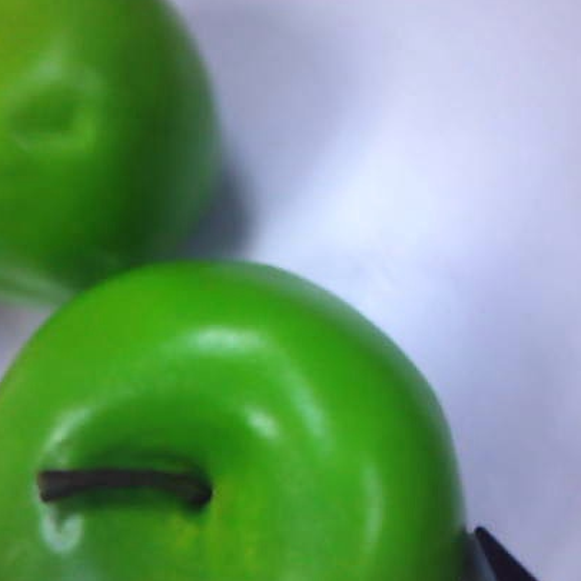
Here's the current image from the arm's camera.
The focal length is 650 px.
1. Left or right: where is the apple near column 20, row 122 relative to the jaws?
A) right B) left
B
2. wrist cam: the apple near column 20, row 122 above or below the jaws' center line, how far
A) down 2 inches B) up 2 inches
B
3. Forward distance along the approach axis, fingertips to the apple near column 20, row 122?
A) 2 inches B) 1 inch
A
